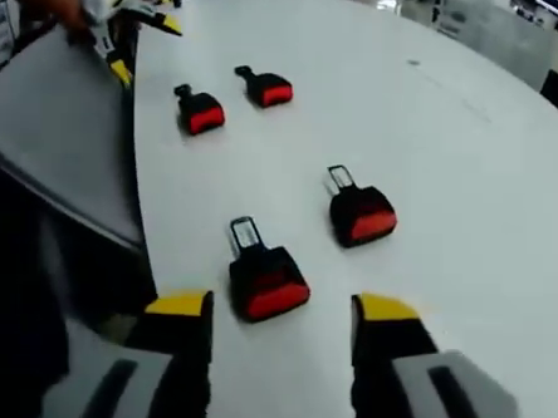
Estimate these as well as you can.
I need to know: is point (253, 216) over 3.9 inches from the camera?
Yes
Of point (259, 136) and point (321, 288), which is a longer way from the camera? Tell me briefly.
Looks like point (259, 136).
Is it more than 7 inches from the camera to point (245, 181)?
Yes
